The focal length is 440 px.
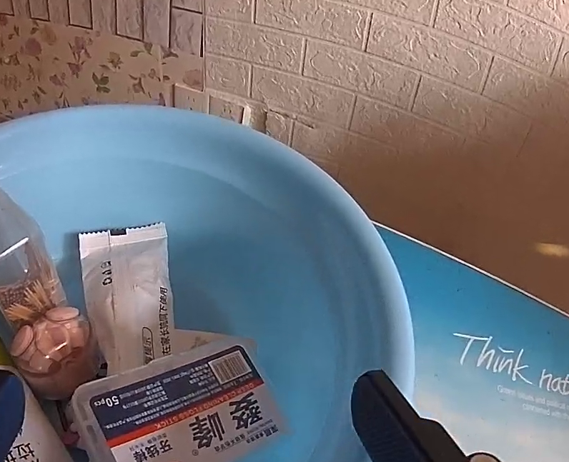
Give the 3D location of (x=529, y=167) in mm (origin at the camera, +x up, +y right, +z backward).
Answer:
(108, 422, -655)

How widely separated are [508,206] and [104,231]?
2.279ft

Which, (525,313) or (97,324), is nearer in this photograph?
(97,324)

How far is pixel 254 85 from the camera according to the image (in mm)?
793

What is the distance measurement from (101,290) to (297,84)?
2.085 ft

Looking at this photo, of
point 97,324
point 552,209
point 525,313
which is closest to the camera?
point 97,324

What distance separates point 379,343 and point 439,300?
16.8 cm

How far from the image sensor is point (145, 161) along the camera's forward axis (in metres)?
0.234

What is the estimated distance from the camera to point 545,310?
0.307 metres

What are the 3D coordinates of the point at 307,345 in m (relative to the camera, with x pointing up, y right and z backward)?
(-0.049, 0.011, -0.187)

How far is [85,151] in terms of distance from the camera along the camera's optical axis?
0.226 m

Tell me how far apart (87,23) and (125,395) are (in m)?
0.955

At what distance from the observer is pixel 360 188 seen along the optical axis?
33.02 inches

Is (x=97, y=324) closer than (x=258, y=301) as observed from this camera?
Yes

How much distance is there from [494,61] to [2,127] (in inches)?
25.56

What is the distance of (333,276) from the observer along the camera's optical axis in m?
0.184

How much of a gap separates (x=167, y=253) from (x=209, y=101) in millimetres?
667

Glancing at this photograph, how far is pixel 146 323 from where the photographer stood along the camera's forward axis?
0.665 feet

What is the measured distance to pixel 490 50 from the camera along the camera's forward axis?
0.576 metres

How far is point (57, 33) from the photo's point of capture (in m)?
0.888

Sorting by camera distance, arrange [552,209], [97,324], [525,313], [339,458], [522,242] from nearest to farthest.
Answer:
[339,458] < [97,324] < [525,313] < [552,209] < [522,242]

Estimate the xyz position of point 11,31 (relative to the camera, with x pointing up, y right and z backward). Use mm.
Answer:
(568, -711, -936)

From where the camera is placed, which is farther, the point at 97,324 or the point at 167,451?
the point at 97,324
